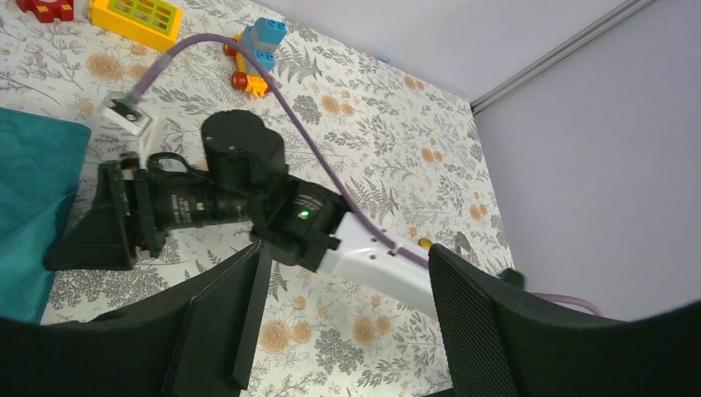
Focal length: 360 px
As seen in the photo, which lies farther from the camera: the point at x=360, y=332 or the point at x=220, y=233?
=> the point at x=360, y=332
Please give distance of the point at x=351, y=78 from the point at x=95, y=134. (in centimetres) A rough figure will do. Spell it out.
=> forty-eight centimetres
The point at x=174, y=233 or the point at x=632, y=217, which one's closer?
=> the point at x=174, y=233
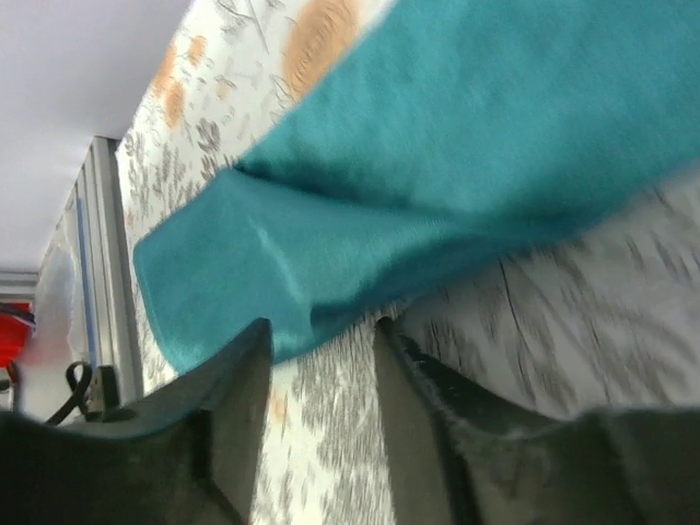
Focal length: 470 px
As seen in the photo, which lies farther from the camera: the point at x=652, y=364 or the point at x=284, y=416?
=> the point at x=284, y=416
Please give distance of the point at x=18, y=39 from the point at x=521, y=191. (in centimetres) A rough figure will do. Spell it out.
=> thirty-six centimetres
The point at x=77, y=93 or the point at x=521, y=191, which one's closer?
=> the point at x=521, y=191
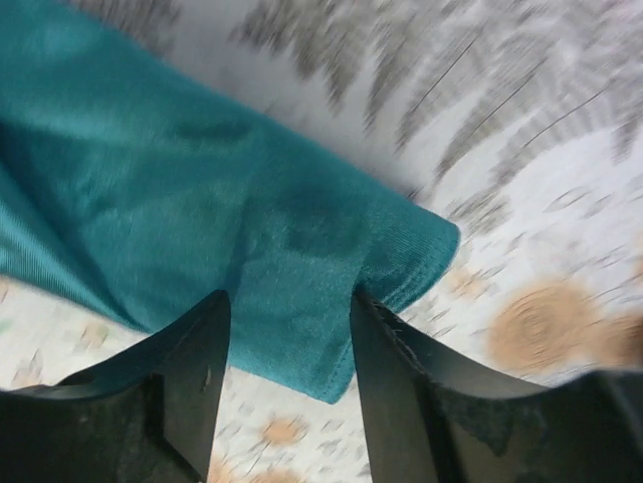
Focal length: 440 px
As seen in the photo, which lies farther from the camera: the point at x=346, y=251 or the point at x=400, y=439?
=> the point at x=346, y=251
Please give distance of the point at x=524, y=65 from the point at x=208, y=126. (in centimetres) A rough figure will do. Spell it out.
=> ten centimetres
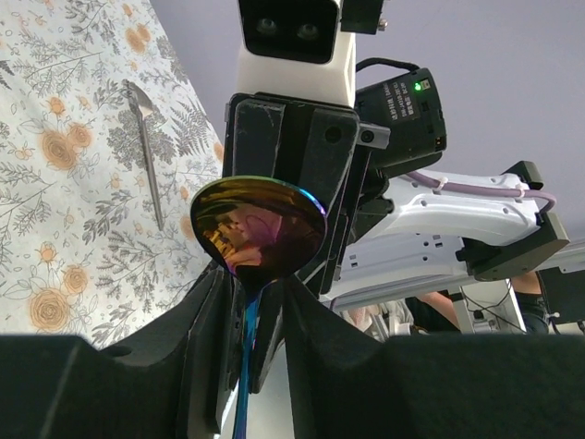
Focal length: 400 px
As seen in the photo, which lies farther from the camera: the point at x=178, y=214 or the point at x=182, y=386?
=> the point at x=178, y=214
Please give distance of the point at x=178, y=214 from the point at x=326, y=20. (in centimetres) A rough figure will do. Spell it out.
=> forty-five centimetres
